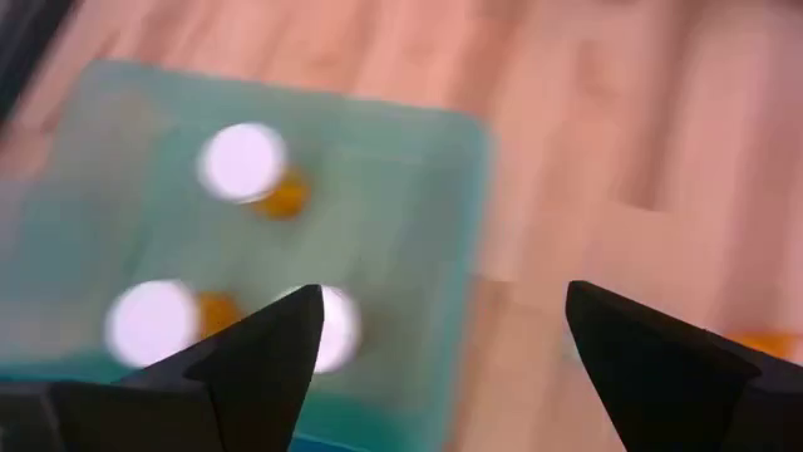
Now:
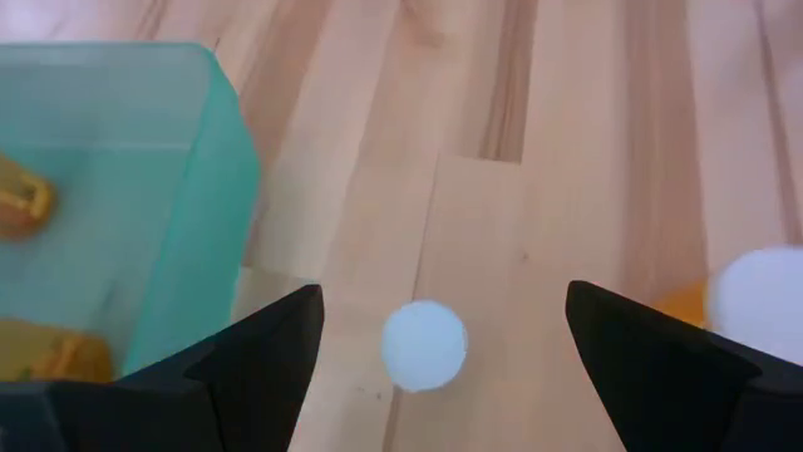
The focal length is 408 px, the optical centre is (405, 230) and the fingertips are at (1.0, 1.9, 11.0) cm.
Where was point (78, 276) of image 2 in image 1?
[330, 250]
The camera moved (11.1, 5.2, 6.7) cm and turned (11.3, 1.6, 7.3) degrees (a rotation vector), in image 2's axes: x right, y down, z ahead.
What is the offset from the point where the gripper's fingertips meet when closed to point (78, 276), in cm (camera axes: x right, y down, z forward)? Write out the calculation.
Match in image 1: (330, 250)
Lens distortion: small
Corrected for the turn = (330, 250) rotated by (-11.3, -1.6, -7.3) degrees = (324, 343)
Parallax in x = 324 - 78 = 246 px
Pixels from centre = 324 - 405 = -81 px
Depth = (focal length * move right - pixels from centre * move ahead) / parallax = (408 * 11.1 - (-81) * 6.7) / 246 = (4528.8 - (-542.7)) / 246 = 5071.5 / 246 = 20.6 cm
Right of the camera ≈ -16.8 cm
Down from the camera ≈ 2.4 cm
From the fingertips = (right, down, depth) - fingertips = (-16.8, 2.4, 20.6) - (1.0, 1.9, 11.0) = (-17.8, 0.5, 9.6) cm
Would the fingertips close on that exact spot? no
